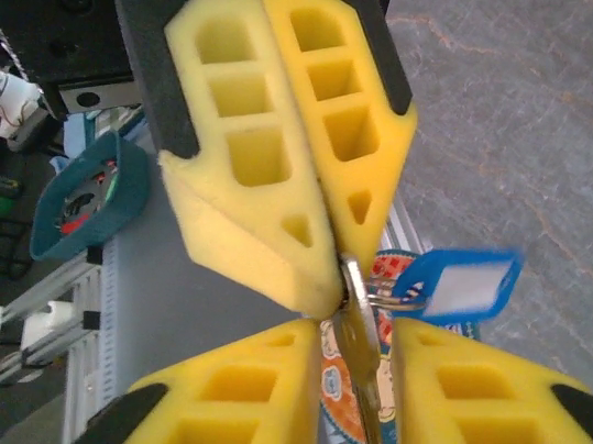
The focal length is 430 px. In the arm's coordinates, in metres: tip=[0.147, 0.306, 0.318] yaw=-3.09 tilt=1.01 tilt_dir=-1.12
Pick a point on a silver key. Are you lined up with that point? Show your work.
Silver key: at (353, 322)
Where the gripper would land, going straight down: (358, 338)
Error right in the picture ~ 0.009 m
Error up in the picture ~ 0.001 m
Picture right, in the arm's axes = (cos(yaw), sin(yaw)) = (cos(-3.09), sin(-3.09)) = (-0.999, -0.052)
Picture up, in the arm's axes = (-sin(yaw), cos(yaw)) = (0.052, -0.999)
Move = error right * picture right + error up * picture up = 0.009 * (-0.999, -0.052) + 0.001 * (0.052, -0.999) = (-0.009, -0.001) m
New position = tip + move = (0.147, 0.306) + (-0.009, -0.001) = (0.138, 0.305) m
Length of the move = sqrt((-0.009)**2 + (-0.001)**2) = 0.009 m
Lined up (within 0.02 m)? 0.009 < 0.02, so yes
